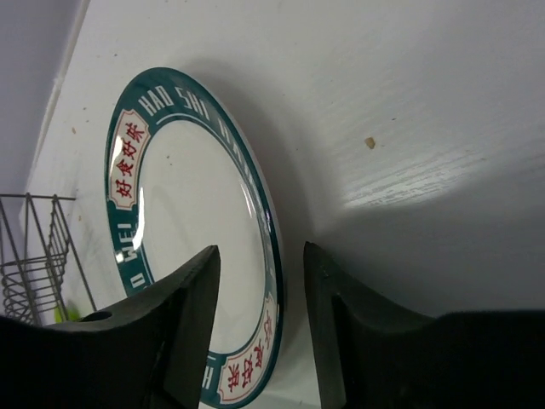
<question>In this picture, how far from the camera is point (489,74)?</question>
<answer>9.1 cm</answer>
<question>Is point (511,146) or is point (247,220) the farther one from the camera?</question>
<answer>point (247,220)</answer>
<question>For the log: distance between point (62,18) and point (272,352)?</question>
<answer>40.1 cm</answer>
<question>In this picture, how far from the camera is point (1,182)?</question>
<answer>75.8 cm</answer>
<question>what is distance of point (272,352) to the camera</question>
<answer>14.8 cm</answer>
<question>How much farther off is point (62,18) than point (371,37)?</question>
<answer>23.9 cm</answer>
